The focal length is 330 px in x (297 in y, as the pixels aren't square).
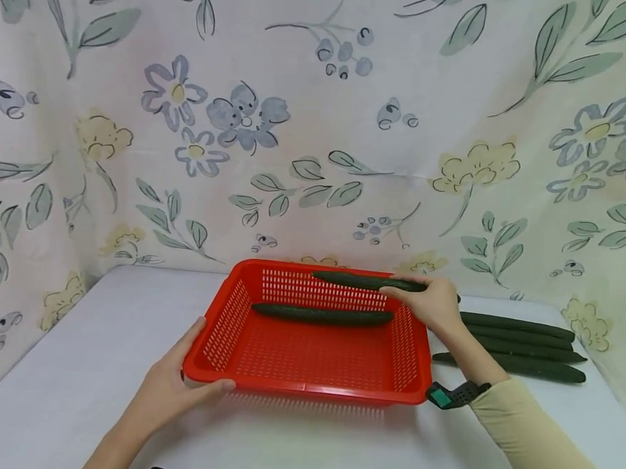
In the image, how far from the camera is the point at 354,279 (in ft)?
1.737

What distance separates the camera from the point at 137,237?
71.7 cm

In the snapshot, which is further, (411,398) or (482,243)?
(482,243)

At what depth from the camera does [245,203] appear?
0.604 metres

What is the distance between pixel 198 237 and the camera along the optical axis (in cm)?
67.5

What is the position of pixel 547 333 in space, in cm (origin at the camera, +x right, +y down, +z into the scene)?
(45.9, 21.6, 60.5)

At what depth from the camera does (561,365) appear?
553mm

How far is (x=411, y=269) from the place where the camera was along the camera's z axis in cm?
67.6

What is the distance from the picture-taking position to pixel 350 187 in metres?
0.564

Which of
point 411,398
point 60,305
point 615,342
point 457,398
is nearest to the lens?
point 457,398

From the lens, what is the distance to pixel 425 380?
1.458ft

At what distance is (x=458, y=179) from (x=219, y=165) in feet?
1.275

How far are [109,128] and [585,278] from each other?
899 millimetres

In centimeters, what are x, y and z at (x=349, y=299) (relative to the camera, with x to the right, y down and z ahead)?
(7.5, 14.6, 66.4)

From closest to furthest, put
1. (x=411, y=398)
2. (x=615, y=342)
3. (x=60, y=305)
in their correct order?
(x=411, y=398), (x=615, y=342), (x=60, y=305)

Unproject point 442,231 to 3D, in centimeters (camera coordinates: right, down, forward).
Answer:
(24.3, -0.6, 60.1)

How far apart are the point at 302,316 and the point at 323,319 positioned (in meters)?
0.041

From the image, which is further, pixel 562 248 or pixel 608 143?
pixel 562 248

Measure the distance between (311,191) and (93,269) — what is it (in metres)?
0.500

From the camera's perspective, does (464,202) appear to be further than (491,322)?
No

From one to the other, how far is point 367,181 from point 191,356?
1.300ft

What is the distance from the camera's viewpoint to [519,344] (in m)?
0.581

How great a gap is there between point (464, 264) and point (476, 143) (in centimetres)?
28.4
